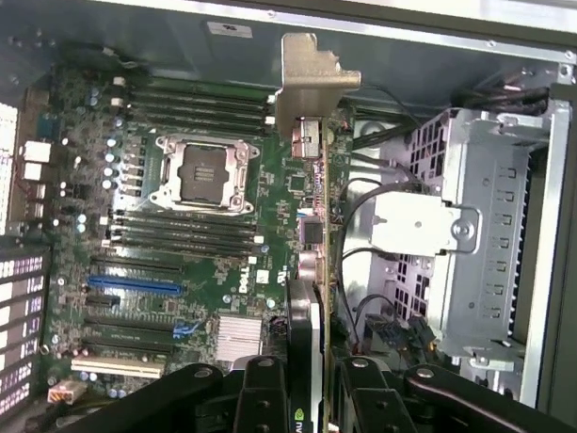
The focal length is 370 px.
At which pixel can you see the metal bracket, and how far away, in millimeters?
(312, 82), 121 millimeters

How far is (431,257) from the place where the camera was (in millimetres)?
305

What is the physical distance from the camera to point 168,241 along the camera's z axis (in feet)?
1.20

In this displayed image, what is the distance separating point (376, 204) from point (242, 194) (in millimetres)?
138

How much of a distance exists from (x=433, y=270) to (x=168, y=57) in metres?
0.29

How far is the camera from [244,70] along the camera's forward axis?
33.4cm

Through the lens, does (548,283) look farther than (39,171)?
No

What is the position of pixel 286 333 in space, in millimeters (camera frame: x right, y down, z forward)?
(-1, 44, 138)

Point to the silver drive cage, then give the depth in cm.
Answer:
(497, 275), 29.8 cm

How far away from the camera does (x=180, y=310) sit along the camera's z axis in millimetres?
368

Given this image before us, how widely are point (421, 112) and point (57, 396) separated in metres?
0.45

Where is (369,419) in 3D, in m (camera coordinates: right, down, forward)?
(0.017, 0.043, 0.076)

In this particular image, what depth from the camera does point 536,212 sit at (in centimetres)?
29.4

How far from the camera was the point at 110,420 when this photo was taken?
7.7cm

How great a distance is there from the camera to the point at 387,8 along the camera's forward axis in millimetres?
227

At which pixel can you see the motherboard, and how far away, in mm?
[206,267], 370 mm

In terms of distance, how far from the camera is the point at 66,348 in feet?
1.20

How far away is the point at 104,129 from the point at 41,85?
64mm
